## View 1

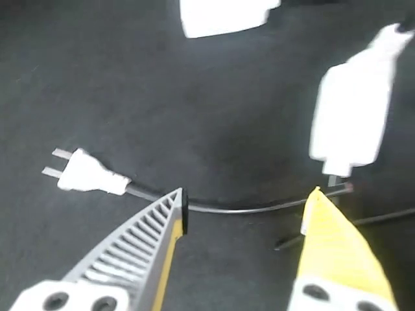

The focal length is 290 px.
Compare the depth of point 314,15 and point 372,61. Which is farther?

point 314,15

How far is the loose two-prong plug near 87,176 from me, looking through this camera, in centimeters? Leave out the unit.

18

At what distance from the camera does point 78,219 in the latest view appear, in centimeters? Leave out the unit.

19

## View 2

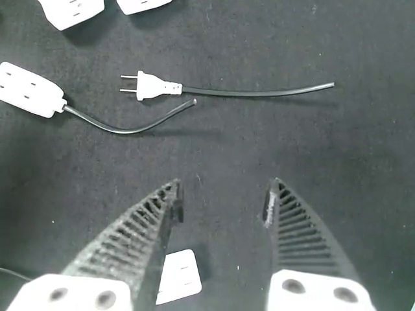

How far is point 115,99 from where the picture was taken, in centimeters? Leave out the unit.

26

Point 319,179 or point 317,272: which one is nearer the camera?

point 317,272

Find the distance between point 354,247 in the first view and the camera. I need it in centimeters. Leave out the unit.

9

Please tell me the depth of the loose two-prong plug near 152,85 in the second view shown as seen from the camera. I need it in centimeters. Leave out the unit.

25

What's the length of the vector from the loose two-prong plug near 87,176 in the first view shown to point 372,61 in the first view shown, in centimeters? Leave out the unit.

17

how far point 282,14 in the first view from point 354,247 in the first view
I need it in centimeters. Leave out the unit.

15

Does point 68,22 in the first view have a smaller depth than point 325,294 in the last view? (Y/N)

N

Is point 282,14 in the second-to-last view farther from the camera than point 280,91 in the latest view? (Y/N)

N

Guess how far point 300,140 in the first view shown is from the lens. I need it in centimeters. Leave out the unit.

17

